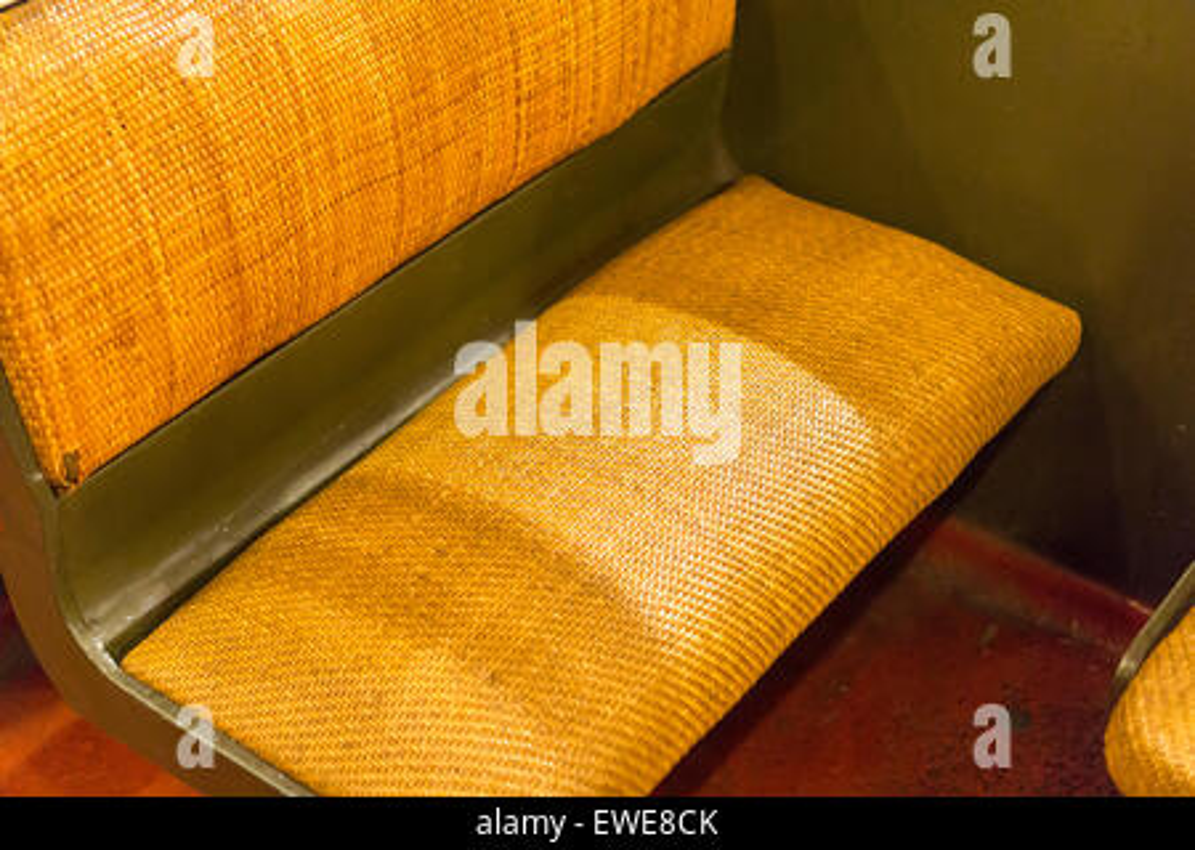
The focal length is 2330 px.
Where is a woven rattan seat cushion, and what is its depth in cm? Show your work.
Position in the image: (612, 529)
Edge pixels: (245, 745), (1026, 290)
Size in pixels = sqrt((1026 - 245)^2 + (745 - 290)^2) = 904 px
Real size: about 76.0 cm
Distance = focal length * real size / size in pixels = 2330 * 76.0 / 904 = 195.9 cm
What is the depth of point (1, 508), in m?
1.849
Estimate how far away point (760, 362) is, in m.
2.117
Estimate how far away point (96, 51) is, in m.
1.752
